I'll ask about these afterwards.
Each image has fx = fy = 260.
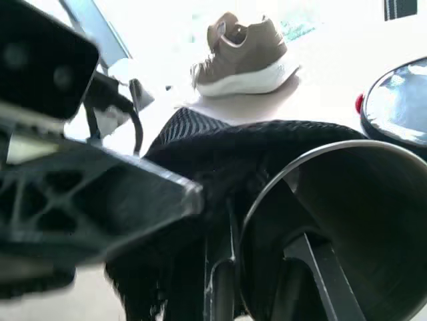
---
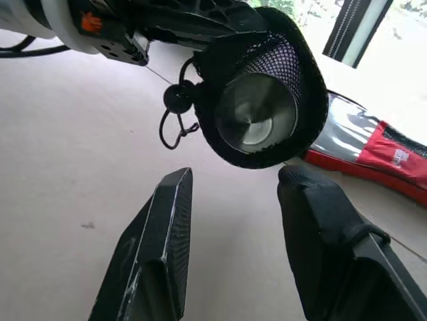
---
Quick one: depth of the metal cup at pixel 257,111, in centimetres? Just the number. 14.9
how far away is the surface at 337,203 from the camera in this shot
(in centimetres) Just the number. 6.6
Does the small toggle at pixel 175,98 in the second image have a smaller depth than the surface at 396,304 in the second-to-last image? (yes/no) no
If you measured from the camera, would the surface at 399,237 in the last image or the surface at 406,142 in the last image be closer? surface at 399,237 in the last image
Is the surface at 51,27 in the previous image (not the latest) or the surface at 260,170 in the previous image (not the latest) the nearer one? surface at 260,170 in the previous image (not the latest)
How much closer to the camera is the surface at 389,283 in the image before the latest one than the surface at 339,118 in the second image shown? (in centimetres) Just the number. 27.4
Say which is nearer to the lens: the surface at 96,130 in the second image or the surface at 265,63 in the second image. surface at 265,63 in the second image
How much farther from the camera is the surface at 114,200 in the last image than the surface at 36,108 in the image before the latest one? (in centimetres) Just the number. 13.7
